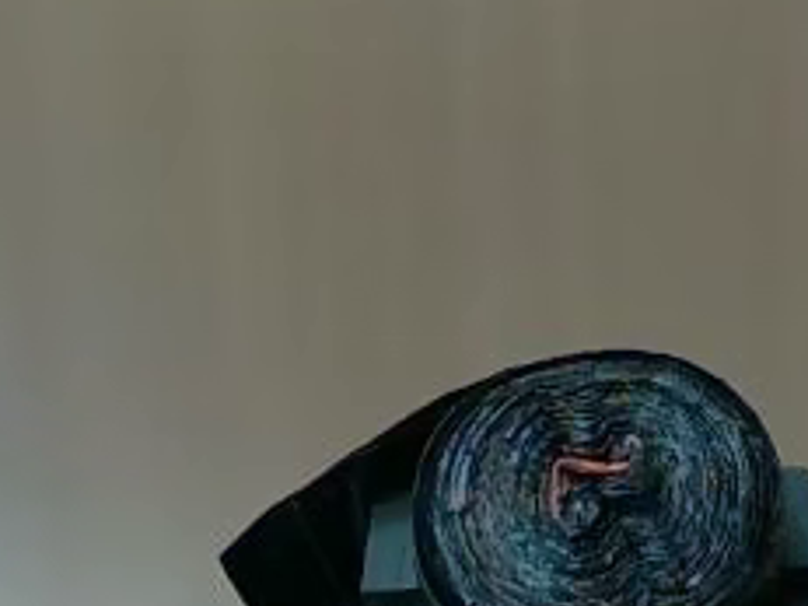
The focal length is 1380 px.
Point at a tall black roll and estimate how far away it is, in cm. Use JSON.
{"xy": [592, 516], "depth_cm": 13.8}
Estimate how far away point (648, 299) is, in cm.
49.4
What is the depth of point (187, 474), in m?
0.56
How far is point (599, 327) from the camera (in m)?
0.50
